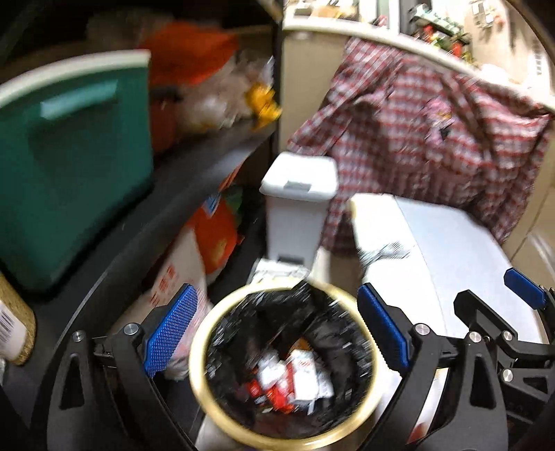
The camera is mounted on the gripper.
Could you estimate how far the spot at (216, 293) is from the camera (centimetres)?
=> That's 53 centimetres.
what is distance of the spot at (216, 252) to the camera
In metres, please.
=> Around 0.49 metres.
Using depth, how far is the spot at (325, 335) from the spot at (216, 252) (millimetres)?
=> About 306 millimetres.
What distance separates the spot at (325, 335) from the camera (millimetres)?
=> 356 millimetres, roughly.
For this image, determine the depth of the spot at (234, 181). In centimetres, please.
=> 69 centimetres or so.
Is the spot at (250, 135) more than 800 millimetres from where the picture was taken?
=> nope
